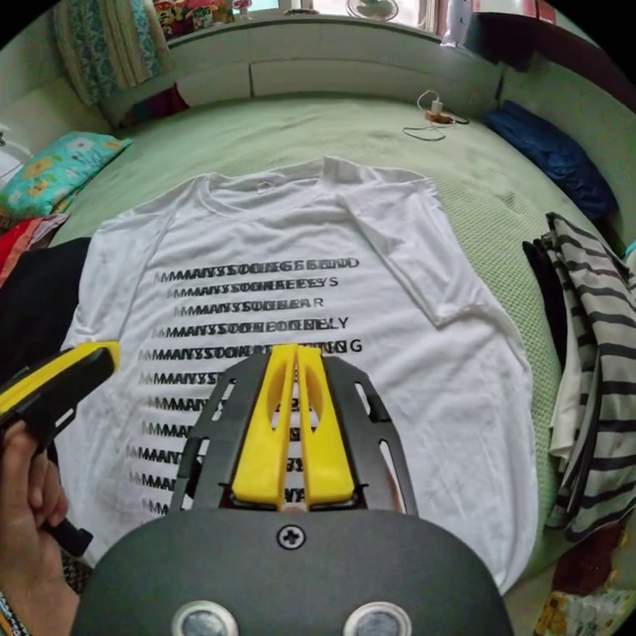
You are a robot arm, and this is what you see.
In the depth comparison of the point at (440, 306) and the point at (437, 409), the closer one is the point at (437, 409).
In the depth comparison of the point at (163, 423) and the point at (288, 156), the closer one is the point at (163, 423).
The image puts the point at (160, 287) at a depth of 0.284 metres.
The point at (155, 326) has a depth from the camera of 0.258 metres.
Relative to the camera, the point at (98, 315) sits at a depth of 0.252 metres.
